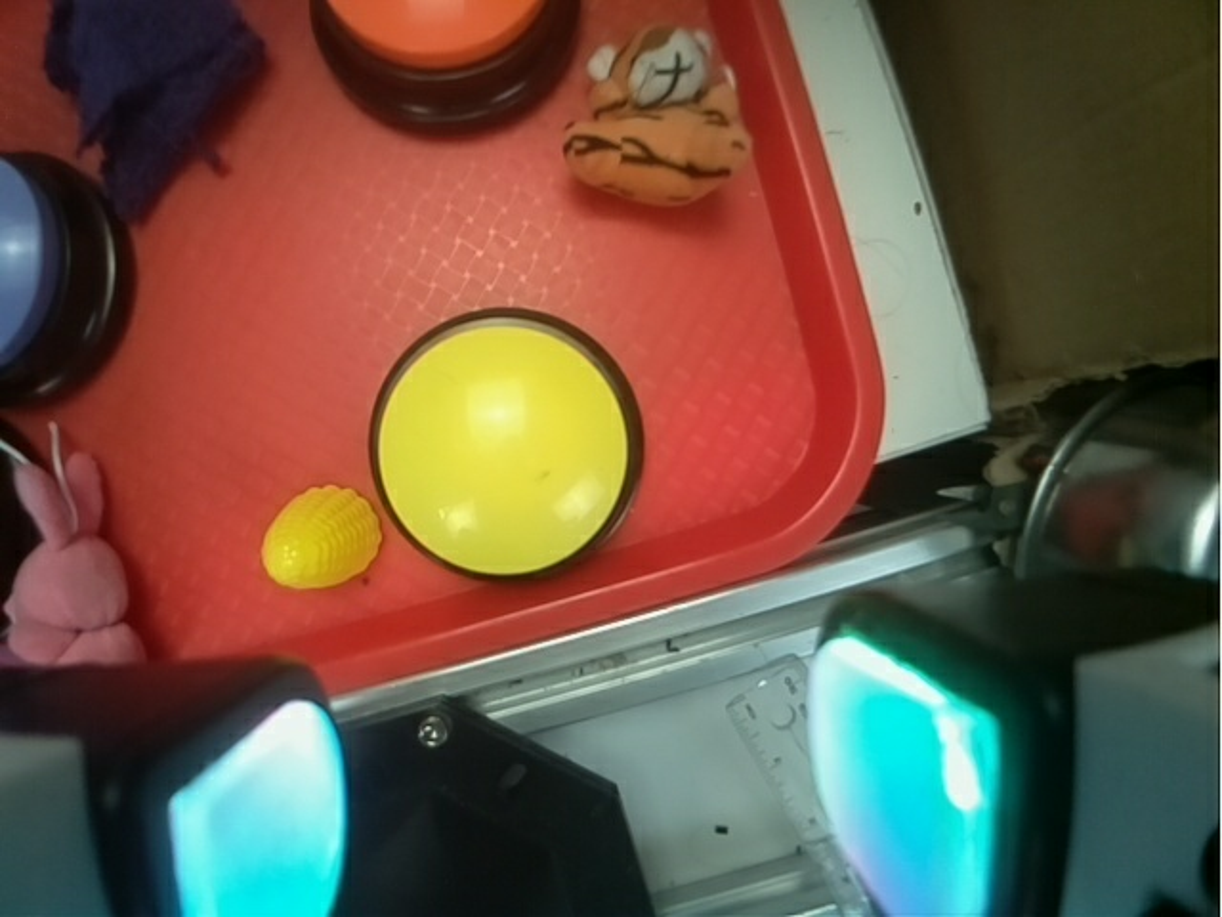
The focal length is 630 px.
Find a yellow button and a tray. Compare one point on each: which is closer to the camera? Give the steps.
Yellow button: pixel (506, 421), depth: about 17.0 cm
Tray: pixel (346, 234), depth: about 20.1 cm
Comparison: 17.0 < 20.1
Answer: yellow button
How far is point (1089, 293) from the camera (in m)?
0.180
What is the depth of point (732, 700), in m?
0.204
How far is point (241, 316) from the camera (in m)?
0.201
